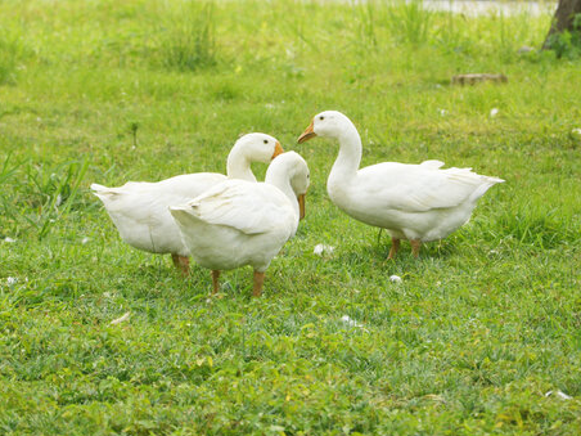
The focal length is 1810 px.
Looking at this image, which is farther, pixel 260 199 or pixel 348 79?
pixel 348 79

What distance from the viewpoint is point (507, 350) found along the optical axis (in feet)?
27.9

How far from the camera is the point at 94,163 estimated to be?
16.4 metres

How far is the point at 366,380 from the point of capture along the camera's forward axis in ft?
26.2

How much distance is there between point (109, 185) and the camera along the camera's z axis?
48.1 ft

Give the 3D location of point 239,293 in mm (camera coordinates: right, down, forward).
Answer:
(-292, 436, 10425)

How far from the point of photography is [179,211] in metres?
9.17

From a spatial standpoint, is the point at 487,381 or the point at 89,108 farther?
the point at 89,108

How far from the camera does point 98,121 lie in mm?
19389

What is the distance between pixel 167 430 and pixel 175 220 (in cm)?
288

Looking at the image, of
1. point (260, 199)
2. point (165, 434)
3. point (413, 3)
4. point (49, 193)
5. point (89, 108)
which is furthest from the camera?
point (413, 3)

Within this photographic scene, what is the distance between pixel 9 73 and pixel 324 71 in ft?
13.5

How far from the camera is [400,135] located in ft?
58.7

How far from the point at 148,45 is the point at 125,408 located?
62.0 feet

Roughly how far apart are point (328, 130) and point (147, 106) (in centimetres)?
921

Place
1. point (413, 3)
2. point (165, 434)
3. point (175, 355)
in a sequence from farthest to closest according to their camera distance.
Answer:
point (413, 3) > point (175, 355) > point (165, 434)

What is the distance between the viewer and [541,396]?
7543mm

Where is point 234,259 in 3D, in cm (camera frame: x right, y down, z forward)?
(-30, 22, 975)

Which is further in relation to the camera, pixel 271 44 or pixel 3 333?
pixel 271 44

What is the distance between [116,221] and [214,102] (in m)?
10.6

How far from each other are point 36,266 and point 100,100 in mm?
10389

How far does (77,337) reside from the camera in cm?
866

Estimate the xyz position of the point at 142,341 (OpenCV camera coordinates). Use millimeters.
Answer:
(-705, 586, 8592)
